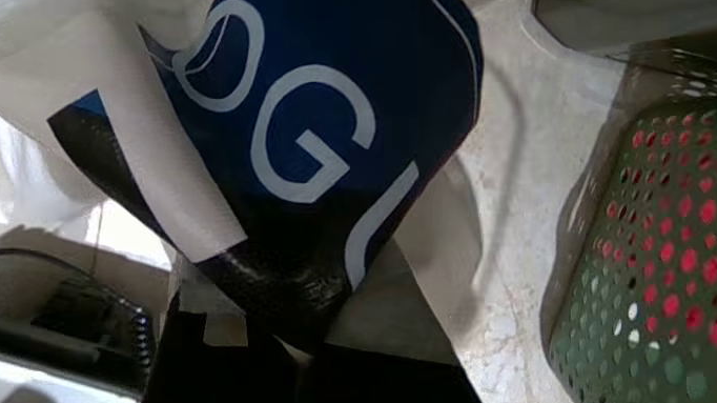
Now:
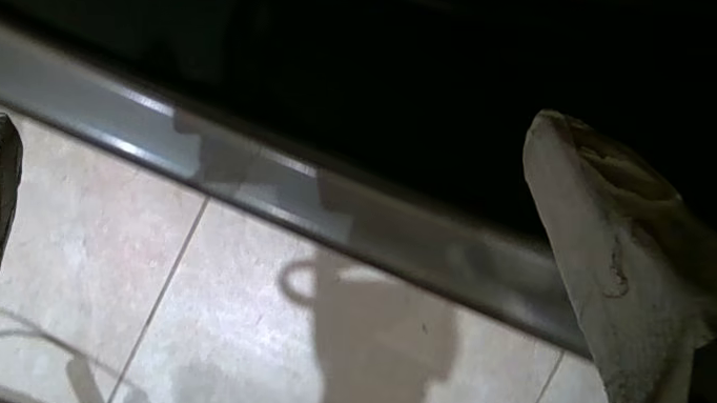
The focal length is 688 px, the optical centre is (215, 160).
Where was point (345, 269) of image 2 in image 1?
hidden
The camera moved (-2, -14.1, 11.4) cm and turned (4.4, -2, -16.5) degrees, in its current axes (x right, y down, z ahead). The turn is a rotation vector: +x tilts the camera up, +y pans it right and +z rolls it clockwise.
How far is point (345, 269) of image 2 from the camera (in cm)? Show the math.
Same point in image 1: hidden, so can't triangulate
Depth by eye ≈ 63.9 cm
